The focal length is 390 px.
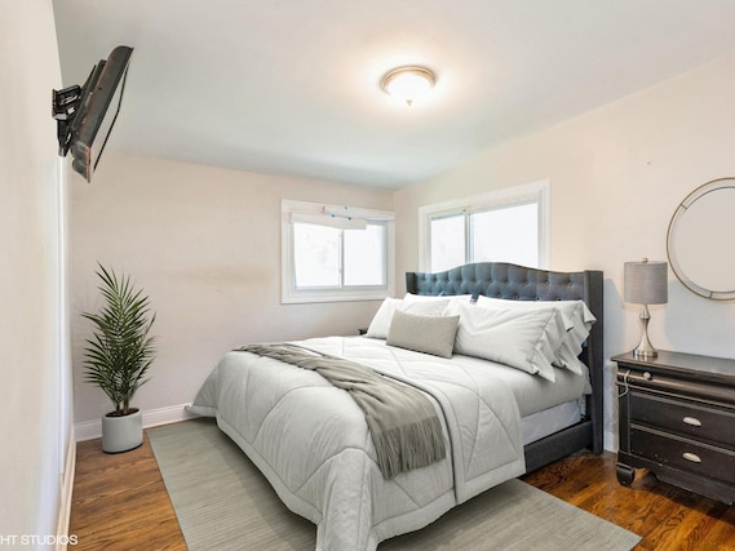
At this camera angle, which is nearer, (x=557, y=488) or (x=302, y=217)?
(x=557, y=488)

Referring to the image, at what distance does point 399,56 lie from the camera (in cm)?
212

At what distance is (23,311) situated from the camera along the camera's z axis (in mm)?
1076

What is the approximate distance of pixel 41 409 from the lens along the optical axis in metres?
1.36

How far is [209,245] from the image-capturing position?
3.85m

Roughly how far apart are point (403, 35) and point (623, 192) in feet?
6.25

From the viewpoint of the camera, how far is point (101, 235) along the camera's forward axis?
339 cm

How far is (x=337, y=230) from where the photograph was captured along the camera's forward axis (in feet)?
15.3

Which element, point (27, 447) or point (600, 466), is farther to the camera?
point (600, 466)

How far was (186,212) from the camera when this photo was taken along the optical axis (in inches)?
148

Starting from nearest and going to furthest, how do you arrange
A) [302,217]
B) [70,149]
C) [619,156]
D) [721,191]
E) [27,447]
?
[27,447] → [70,149] → [721,191] → [619,156] → [302,217]

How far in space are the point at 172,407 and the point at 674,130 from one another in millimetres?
4458

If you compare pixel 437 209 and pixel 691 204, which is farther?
pixel 437 209

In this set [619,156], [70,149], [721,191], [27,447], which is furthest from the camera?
[619,156]

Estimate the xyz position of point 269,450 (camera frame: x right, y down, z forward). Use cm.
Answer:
(-54, 97, 221)

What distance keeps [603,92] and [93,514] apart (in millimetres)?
3993

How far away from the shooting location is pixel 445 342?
2.86 metres

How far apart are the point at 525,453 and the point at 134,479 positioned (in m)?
2.46

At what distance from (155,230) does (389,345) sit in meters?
2.32

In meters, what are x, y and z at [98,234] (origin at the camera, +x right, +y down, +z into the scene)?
(-2.22, -0.34, 3.38)

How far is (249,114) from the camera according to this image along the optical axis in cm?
282

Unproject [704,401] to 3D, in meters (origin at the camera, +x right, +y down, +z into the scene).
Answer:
(1.78, 0.67, 1.99)

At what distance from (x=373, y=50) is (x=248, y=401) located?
7.25ft
